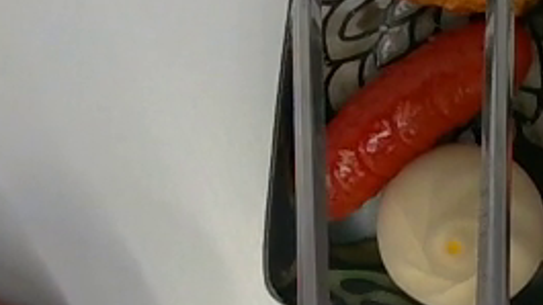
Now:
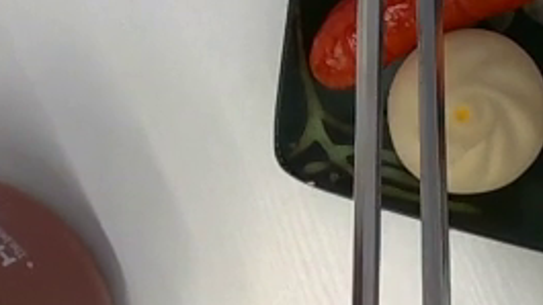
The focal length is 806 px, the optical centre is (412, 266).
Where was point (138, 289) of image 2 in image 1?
out of view
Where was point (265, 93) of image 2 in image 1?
[251, 207]
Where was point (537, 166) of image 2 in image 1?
[536, 285]
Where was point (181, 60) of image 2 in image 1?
[160, 172]
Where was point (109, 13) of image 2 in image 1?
[81, 124]
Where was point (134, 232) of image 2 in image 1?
out of view
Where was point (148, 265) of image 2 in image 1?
out of view
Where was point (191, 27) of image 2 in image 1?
[170, 140]
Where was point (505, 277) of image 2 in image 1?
out of view
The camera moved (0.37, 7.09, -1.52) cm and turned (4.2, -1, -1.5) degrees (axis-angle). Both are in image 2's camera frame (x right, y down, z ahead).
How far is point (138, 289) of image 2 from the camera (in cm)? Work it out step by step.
Match in image 1: out of view, so can't triangulate
Estimated depth ≈ 37.8 cm
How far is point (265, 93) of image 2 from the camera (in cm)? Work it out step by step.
Match in image 1: (251, 207)
Lens distortion: small
Corrected for the turn = (251, 207) rotated by (-4.2, 1, 1.5) degrees = (267, 262)
Shift in y = 262 − 93 = 169 px
Pixels from centre = 262 − 266 = -4 px
Depth = (focal length × move down − pixels from centre × move ahead) / shift = (806 × 7.09 − (-4) × (-1.52)) / 169 = (5714.54 − 6.08) / 169 = 5708.46 / 169 = 33.8 cm
